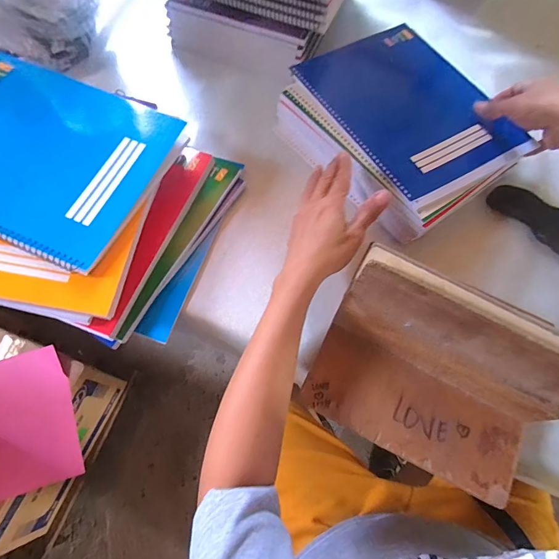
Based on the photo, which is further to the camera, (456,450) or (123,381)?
(123,381)

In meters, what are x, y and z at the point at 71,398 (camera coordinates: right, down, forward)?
(-0.434, 0.250, 0.744)

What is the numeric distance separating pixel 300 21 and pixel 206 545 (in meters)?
0.60

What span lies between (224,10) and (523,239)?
1.652 ft

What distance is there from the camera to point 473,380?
0.33 m

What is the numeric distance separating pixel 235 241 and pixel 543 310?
1.218 feet

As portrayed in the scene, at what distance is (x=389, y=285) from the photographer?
0.998 ft

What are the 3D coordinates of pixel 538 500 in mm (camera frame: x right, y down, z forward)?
(355, 304, 491)

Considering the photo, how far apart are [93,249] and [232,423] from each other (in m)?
0.21

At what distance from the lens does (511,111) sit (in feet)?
1.36

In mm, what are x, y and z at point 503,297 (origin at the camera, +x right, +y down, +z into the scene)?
(269, 24, 444)

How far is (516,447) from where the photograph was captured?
13.51 inches

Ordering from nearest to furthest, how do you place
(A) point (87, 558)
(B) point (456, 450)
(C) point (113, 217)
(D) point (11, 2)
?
1. (B) point (456, 450)
2. (C) point (113, 217)
3. (D) point (11, 2)
4. (A) point (87, 558)

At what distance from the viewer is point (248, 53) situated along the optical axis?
54.3 centimetres

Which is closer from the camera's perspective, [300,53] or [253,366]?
[253,366]

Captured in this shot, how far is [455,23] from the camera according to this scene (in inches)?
24.05

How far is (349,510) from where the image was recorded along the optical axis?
1.490 ft

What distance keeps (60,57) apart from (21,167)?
0.728 feet

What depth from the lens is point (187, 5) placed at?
1.734 ft

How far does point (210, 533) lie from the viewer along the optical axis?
24.6 cm

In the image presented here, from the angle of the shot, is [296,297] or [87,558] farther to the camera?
[87,558]

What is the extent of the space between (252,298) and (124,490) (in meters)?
0.93

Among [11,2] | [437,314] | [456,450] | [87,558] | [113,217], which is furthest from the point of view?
[87,558]
